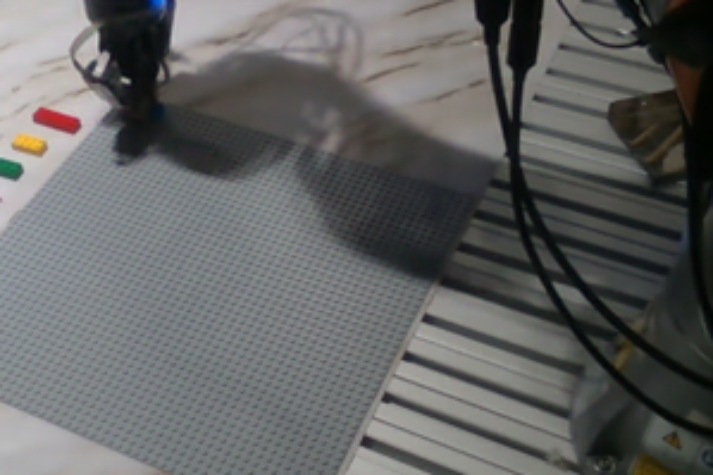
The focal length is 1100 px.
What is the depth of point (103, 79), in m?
1.011
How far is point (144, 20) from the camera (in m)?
0.993
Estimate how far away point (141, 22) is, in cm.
99.3
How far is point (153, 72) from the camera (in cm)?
110.1
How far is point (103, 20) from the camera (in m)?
0.993
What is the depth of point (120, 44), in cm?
101.2
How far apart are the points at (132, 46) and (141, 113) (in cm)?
9.0
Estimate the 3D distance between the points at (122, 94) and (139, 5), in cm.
10.0
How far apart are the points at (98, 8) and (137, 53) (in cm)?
6.4
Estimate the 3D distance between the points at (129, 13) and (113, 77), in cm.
6.7
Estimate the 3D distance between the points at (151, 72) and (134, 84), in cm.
4.0
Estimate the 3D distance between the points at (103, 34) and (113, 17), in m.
0.026
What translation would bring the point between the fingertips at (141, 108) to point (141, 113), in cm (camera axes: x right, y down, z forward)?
0.2, 0.8, -2.2
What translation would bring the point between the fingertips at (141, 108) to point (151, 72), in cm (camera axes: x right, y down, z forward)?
1.2, -3.2, -2.5
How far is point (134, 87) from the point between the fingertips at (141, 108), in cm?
5.9
